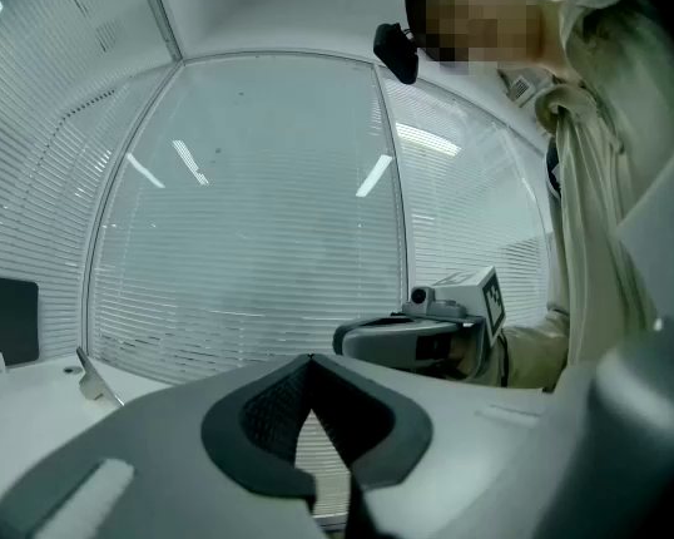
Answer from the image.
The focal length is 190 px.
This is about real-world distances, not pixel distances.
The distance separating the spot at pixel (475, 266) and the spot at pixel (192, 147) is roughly 125 centimeters.
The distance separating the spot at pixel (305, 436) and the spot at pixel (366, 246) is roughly 63 centimeters.
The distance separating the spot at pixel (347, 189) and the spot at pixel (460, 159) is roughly 70 centimeters.
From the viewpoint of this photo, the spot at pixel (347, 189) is 64 centimeters away.
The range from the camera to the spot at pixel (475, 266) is 71 centimeters.
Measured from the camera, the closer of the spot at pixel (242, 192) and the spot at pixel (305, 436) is the spot at pixel (305, 436).
